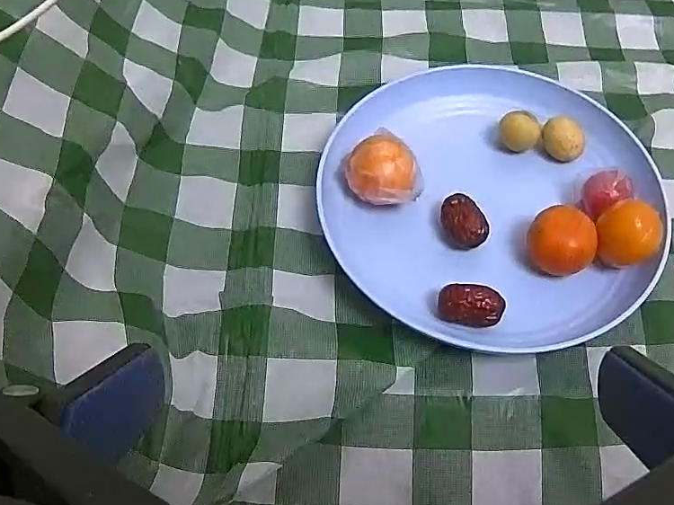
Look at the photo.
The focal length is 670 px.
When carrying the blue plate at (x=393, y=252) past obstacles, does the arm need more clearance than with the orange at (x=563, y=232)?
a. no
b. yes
b.
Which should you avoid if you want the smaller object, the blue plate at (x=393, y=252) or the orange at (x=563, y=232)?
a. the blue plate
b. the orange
a.
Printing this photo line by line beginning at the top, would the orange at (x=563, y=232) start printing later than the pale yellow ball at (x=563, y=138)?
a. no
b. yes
b.
